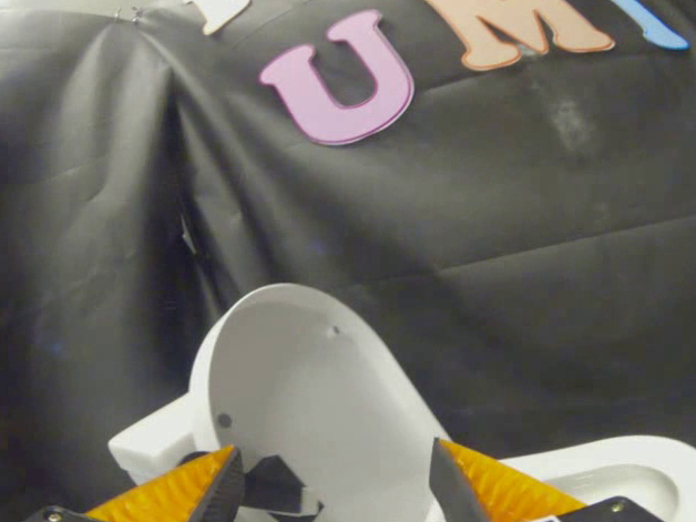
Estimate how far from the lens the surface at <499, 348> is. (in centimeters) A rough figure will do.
64 cm

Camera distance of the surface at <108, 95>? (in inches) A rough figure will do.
27 in

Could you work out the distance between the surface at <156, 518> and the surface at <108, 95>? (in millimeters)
998 mm

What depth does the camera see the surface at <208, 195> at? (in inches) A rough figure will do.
32 in

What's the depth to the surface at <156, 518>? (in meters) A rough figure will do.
0.07 m

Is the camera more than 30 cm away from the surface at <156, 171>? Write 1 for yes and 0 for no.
1

